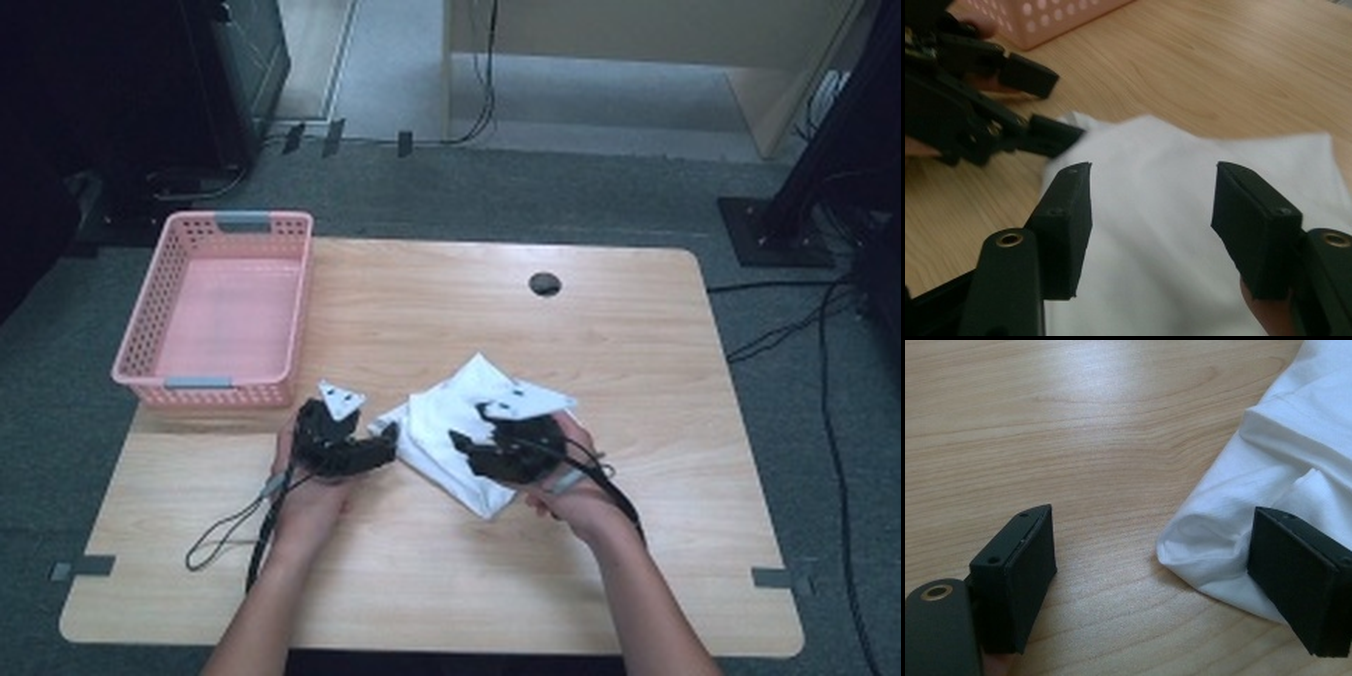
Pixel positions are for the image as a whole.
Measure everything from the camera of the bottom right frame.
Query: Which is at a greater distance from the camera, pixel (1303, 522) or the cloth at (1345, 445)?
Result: cloth at (1345, 445)
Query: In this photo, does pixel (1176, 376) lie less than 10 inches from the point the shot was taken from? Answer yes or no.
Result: Yes.
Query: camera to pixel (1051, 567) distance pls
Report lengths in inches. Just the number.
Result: 4.0
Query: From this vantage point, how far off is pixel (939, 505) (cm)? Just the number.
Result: 11.7
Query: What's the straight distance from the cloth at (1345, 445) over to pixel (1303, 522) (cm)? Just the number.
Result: 6.5
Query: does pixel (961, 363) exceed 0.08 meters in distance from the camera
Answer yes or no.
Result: Yes.
